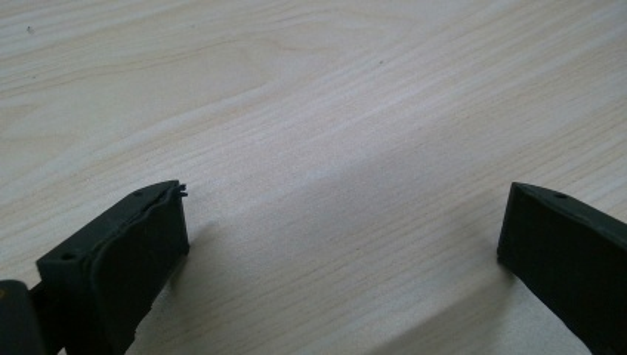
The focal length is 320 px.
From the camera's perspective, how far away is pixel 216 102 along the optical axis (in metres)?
0.12

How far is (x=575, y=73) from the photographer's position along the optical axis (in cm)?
12.7

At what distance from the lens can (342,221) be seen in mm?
102

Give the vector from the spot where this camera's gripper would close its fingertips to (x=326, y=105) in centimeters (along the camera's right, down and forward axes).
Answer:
(-0.5, -3.5, 0.8)

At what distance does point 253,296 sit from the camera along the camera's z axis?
3.67 inches

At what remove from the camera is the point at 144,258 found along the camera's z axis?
6.8cm

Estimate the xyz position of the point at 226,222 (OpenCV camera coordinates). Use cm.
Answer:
(-2.8, 1.4, 10.3)

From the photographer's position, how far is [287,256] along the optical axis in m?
0.10

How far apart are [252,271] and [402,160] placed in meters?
0.06

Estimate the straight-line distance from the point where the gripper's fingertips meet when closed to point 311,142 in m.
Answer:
0.02

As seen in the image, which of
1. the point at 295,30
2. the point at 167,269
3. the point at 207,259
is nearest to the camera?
the point at 167,269

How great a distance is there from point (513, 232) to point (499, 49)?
0.294 ft

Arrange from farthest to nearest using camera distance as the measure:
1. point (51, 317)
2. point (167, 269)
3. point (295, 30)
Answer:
point (295, 30), point (167, 269), point (51, 317)

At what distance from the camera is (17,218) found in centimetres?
10.4

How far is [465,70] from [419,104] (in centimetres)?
2.7

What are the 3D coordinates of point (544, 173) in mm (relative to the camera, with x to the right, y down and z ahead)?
(79, -1, 108)

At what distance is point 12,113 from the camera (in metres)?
0.12

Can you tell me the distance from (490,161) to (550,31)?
0.247ft

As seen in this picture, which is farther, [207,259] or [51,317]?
[207,259]

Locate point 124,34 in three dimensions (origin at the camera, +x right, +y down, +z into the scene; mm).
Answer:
(-83, -63, 140)

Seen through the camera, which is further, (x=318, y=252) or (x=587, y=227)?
(x=318, y=252)

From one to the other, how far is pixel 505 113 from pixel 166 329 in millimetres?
134

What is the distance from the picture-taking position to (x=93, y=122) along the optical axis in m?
0.12

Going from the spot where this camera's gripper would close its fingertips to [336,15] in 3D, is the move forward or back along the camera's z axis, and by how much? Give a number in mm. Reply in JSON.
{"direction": "forward", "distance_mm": 29}

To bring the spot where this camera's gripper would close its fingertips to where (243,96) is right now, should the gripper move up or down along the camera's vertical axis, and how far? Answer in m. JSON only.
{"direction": "up", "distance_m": 0.039}

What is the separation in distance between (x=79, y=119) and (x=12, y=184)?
0.03 meters

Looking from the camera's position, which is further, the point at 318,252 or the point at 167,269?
the point at 318,252
